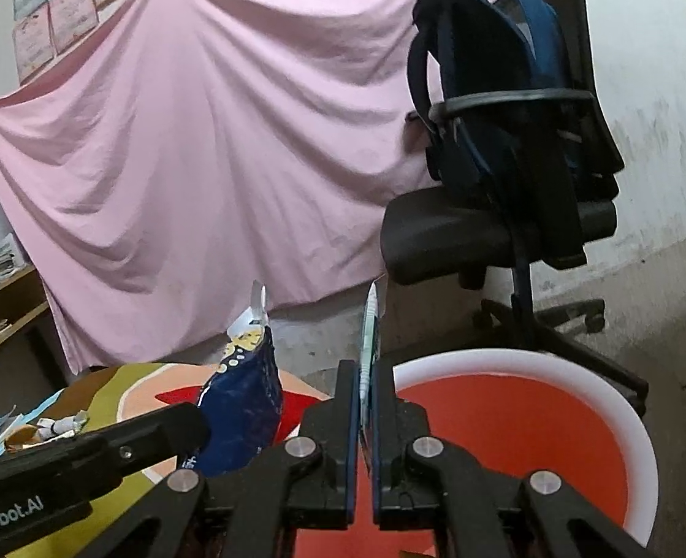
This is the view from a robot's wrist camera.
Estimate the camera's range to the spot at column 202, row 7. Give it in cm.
85.1 centimeters
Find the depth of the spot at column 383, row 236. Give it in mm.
749 millimeters
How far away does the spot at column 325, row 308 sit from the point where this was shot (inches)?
46.9 inches
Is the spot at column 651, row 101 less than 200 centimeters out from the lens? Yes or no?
yes
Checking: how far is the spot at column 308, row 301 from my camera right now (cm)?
114.4 centimeters
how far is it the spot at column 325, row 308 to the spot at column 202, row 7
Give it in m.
1.036 meters
